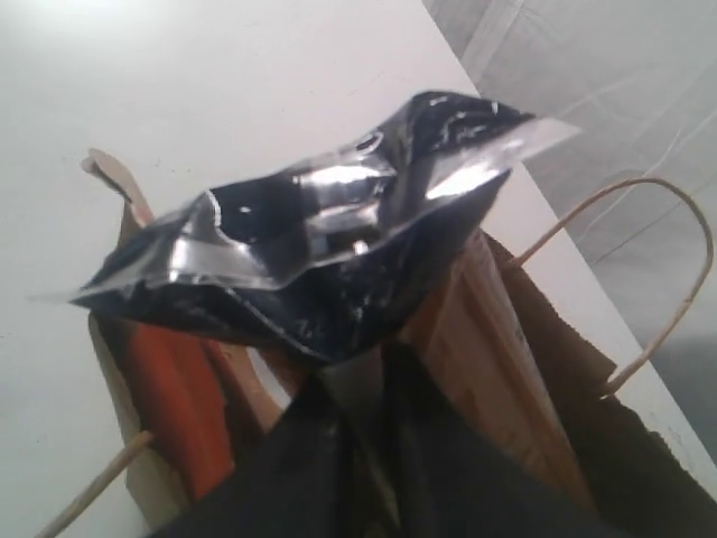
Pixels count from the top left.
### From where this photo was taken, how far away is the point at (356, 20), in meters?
0.73 m.

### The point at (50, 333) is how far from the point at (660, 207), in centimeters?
approx 65 cm

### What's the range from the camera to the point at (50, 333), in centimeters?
Roughly 42 cm.

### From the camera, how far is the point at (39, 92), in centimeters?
The point at (39, 92) sits about 52 cm away.

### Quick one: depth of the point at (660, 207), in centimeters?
Around 67 cm.

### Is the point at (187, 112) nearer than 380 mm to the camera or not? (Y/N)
N

